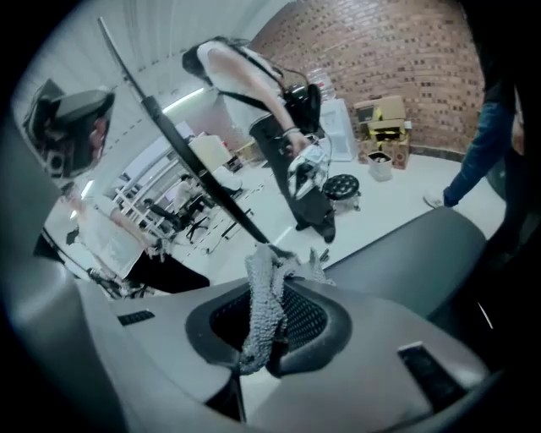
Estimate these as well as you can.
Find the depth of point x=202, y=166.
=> 29.3 cm
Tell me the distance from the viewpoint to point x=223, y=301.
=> 6.2 cm
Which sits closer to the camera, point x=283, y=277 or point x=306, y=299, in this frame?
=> point x=306, y=299
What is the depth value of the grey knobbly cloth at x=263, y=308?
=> 7.3 cm
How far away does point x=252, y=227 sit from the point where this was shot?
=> 42.2 cm
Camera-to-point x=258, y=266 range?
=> 9.2 cm
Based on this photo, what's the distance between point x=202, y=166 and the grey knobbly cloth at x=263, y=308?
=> 33.6 cm
